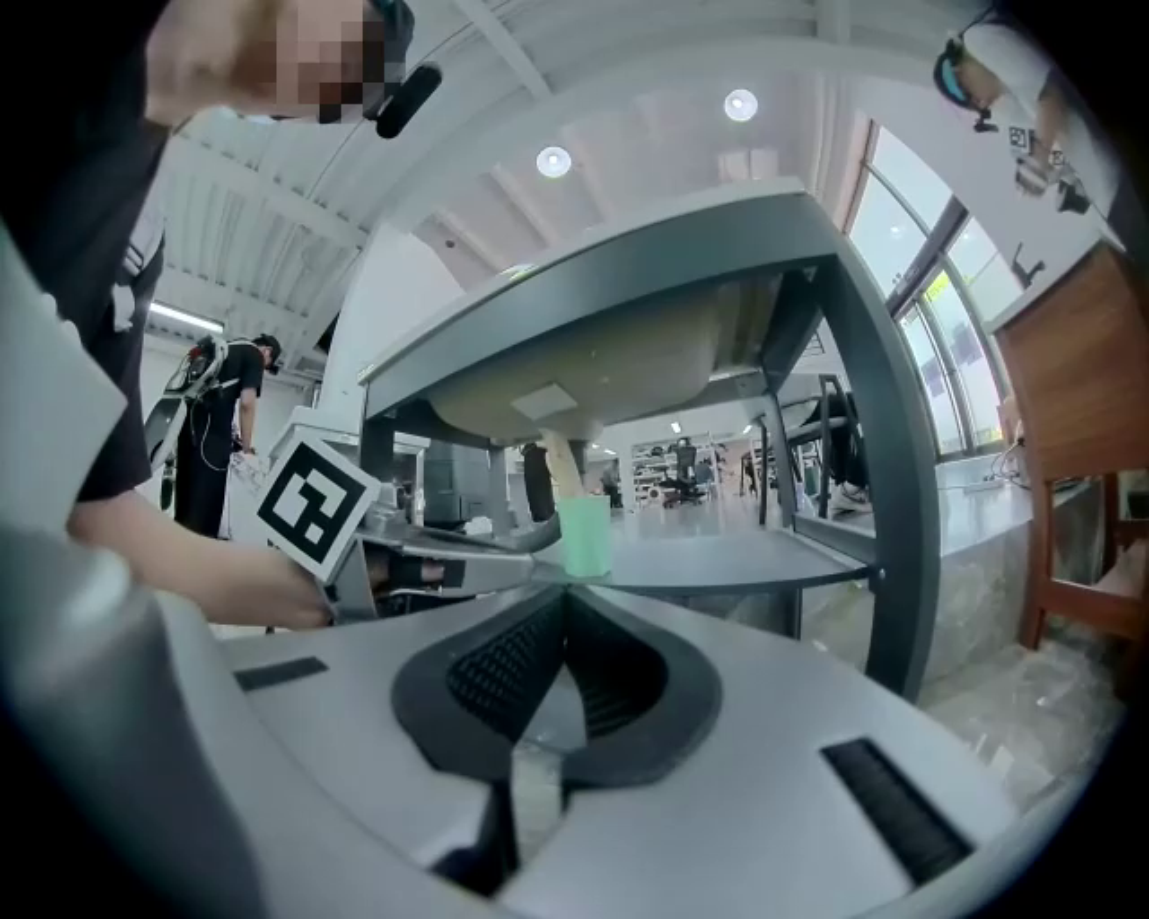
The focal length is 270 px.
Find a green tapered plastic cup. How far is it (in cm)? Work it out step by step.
Position in the image: (584, 517)
Opposite edges: (562, 536), (609, 536)
Span in pixels = 609 − 562 = 47 px
Physical span ≈ 5.5 cm
Depth = focal length × physical span / span in pixels = 270 × 5.5 / 47 = 31.6 cm
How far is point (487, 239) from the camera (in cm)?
501.5
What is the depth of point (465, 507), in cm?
139.0
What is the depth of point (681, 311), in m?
0.26
